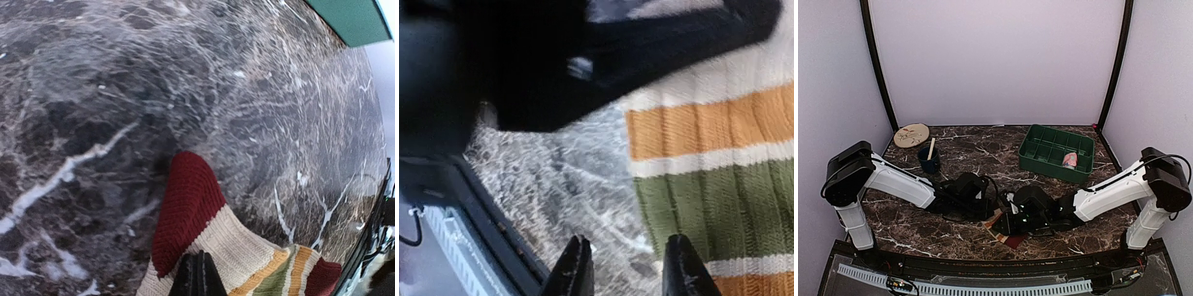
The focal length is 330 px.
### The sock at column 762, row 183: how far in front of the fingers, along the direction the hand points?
0.03 meters

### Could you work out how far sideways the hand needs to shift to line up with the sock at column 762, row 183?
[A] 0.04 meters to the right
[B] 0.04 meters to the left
[A] 0.04 meters to the right

